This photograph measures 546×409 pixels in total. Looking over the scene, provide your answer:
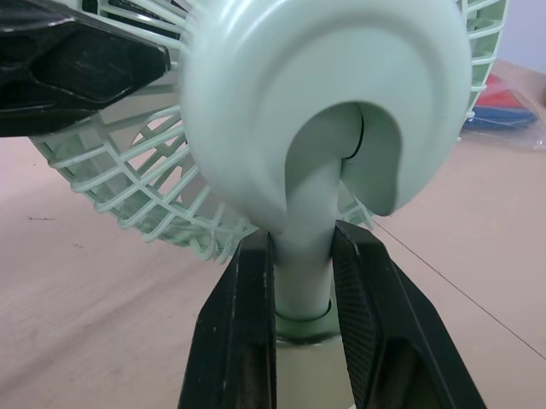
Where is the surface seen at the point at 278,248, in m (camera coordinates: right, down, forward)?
(0.001, 0.011, 0.085)

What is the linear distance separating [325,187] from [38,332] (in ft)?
0.783

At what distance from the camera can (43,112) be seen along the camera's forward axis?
68 millimetres

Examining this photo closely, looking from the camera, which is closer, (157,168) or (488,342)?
(157,168)

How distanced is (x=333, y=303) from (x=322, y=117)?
63 millimetres

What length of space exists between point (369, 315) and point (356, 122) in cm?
3.7

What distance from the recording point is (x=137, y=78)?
0.070 metres

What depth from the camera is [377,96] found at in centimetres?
5.7

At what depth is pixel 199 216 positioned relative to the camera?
100 millimetres

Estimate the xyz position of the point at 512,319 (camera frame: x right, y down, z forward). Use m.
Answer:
(0.150, 0.073, 0.208)

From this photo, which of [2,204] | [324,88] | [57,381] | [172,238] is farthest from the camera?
[2,204]

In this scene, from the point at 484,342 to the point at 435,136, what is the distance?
7.48 inches

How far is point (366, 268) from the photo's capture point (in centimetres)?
6.7

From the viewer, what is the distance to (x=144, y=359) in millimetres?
205

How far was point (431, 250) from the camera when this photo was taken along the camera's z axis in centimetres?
25.0

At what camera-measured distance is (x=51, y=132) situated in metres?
0.075

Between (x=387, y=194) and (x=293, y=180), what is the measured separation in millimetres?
20

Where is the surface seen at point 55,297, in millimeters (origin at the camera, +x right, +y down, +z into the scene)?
(-157, 67, 237)

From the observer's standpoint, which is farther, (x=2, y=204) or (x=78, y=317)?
(x=2, y=204)

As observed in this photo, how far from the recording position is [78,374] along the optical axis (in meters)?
0.199

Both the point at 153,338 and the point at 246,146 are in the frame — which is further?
the point at 153,338

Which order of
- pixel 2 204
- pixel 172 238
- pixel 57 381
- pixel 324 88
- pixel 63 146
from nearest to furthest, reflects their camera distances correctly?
pixel 324 88
pixel 63 146
pixel 172 238
pixel 57 381
pixel 2 204

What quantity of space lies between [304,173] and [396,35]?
0.030m
